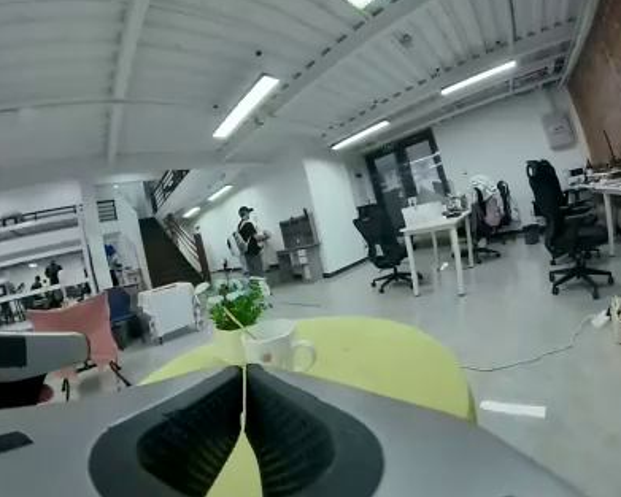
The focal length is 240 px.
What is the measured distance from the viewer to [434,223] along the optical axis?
2648 mm

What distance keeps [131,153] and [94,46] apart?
7.909ft

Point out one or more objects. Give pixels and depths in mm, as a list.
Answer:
- cup (275, 350): 387 mm

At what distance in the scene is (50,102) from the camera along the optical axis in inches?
53.45

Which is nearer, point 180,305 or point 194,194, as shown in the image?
point 180,305

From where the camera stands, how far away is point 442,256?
14.650 feet

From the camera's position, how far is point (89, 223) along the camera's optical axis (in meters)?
2.789

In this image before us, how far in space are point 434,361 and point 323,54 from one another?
11.309 ft

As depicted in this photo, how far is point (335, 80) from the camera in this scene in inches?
131.73

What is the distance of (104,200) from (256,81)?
14.479 ft

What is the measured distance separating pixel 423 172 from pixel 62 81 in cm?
662.7

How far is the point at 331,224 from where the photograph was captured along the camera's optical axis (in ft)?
17.155

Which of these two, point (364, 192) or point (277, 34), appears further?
point (364, 192)

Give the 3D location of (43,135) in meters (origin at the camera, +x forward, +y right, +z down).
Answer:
(1.732, -3.383, -1.563)

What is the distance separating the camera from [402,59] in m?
3.133

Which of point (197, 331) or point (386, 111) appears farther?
point (386, 111)

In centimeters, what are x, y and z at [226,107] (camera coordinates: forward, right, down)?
(313.2, -115.9, -214.5)

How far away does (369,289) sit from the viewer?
3694 mm
